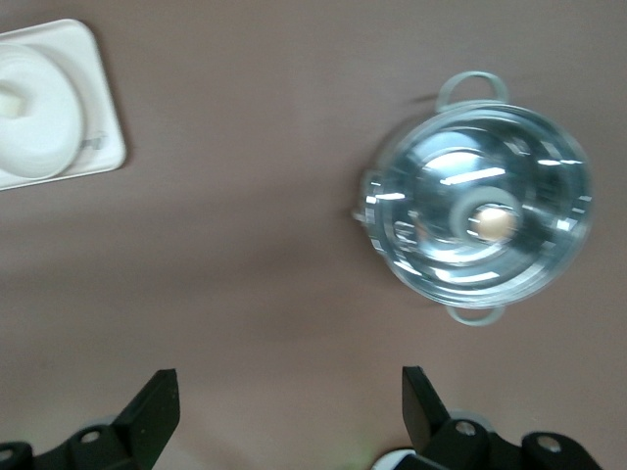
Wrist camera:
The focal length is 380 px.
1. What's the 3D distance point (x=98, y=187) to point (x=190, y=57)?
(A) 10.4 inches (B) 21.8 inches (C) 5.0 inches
(A) 10.4 inches
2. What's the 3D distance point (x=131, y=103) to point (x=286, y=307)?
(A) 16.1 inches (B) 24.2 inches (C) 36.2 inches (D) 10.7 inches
(A) 16.1 inches
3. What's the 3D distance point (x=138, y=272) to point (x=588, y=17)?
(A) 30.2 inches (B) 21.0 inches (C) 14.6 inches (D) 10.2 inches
(A) 30.2 inches
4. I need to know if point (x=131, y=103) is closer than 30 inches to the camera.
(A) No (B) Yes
(B) Yes
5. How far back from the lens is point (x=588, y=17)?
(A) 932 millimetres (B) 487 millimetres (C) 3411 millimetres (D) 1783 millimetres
(B) 487 millimetres
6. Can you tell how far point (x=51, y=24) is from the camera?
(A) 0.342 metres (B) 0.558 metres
(B) 0.558 metres
